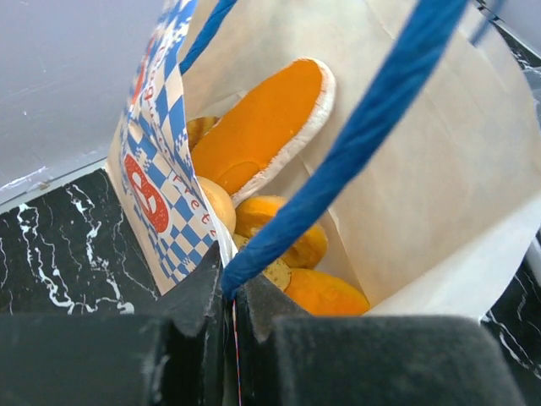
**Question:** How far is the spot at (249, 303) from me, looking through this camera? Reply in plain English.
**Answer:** The scene depth at the spot at (249, 303) is 8.6 cm.

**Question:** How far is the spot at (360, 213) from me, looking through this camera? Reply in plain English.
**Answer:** The scene depth at the spot at (360, 213) is 30.0 cm.

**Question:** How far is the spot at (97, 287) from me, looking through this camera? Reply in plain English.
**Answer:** The scene depth at the spot at (97, 287) is 37.3 cm.

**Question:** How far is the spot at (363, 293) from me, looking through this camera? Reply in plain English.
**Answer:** The scene depth at the spot at (363, 293) is 31.2 cm.

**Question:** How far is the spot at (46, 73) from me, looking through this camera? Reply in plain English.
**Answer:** The scene depth at the spot at (46, 73) is 33.5 cm.

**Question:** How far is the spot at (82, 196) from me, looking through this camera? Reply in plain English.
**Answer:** The scene depth at the spot at (82, 196) is 41.7 cm.

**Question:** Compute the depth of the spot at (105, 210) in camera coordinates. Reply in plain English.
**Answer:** The scene depth at the spot at (105, 210) is 41.2 cm.

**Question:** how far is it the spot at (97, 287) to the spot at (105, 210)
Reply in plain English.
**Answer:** The actual distance between the spot at (97, 287) and the spot at (105, 210) is close to 9.1 cm.

